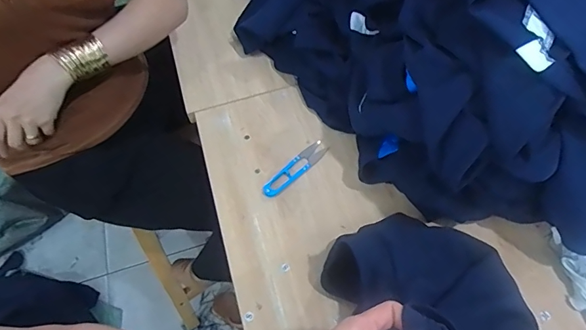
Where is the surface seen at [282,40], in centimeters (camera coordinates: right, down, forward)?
(-1.7, -20.6, 69.7)

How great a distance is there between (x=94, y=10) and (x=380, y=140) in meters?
0.433

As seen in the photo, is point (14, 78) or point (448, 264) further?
point (14, 78)

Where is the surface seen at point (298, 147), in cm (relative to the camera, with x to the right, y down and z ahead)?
(0.8, -2.6, 64.1)

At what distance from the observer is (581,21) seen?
0.394 meters

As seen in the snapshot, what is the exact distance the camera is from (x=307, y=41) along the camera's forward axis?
670 millimetres

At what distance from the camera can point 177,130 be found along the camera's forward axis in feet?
2.405

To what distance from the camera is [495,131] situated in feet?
1.372

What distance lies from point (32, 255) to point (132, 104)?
940 millimetres

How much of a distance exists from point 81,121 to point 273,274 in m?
0.384

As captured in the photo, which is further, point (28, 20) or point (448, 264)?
point (28, 20)

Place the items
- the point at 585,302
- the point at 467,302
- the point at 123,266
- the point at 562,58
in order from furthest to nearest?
the point at 123,266 > the point at 585,302 > the point at 467,302 > the point at 562,58

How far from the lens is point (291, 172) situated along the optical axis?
2.041 ft

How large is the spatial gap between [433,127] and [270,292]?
282 millimetres

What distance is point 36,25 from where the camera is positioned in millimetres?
535

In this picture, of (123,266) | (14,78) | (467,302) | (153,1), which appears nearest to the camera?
(467,302)

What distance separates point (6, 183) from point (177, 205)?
0.915 metres

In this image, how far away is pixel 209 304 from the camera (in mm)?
1274

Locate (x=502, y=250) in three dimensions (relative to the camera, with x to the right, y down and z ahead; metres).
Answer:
(0.268, 0.109, 0.535)

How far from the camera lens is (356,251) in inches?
18.60

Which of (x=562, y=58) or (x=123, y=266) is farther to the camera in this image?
(x=123, y=266)

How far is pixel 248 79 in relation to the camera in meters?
0.726

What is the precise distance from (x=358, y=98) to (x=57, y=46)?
41.5 centimetres
